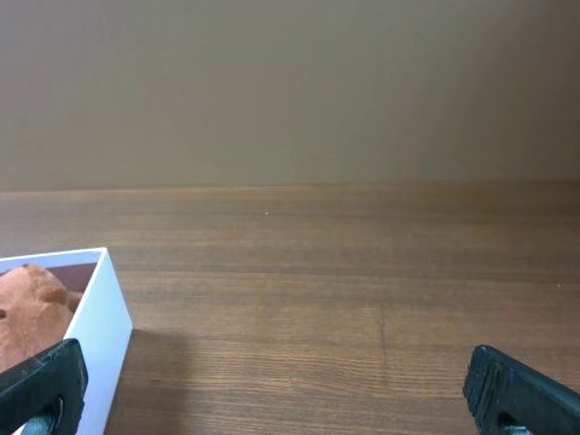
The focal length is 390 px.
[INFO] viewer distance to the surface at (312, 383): 0.31m
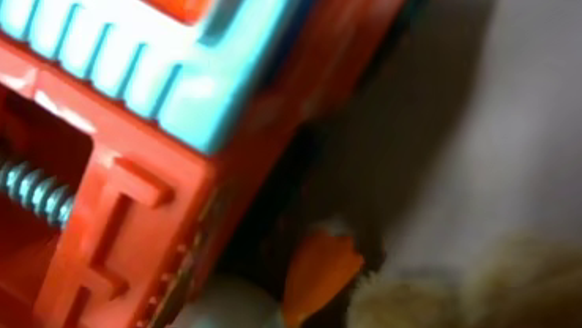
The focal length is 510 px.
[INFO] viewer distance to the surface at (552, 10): 0.10m
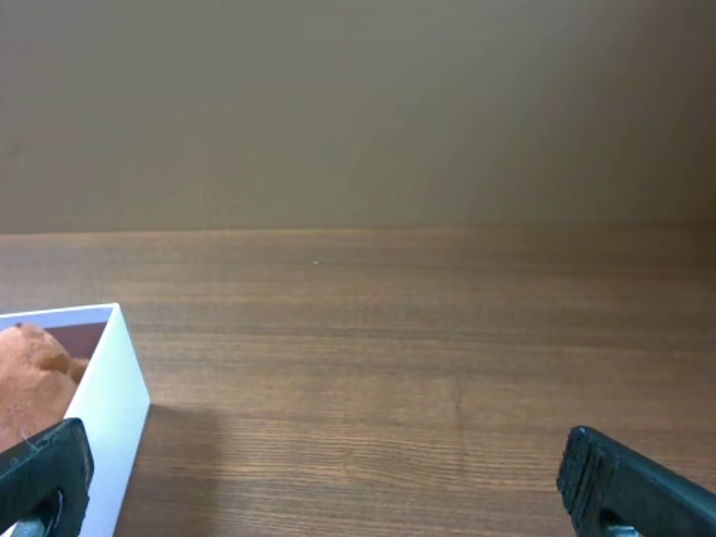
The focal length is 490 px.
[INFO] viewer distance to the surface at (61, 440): 0.08m
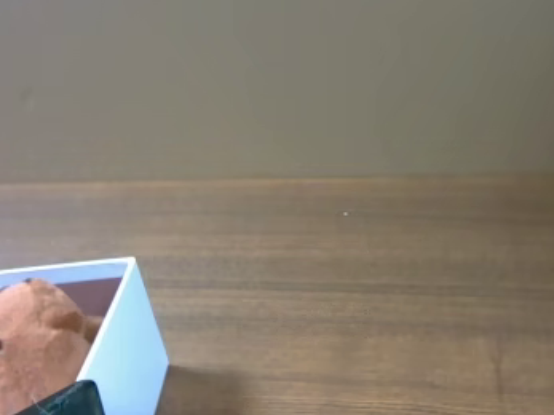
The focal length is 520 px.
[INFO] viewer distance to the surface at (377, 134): 0.60m
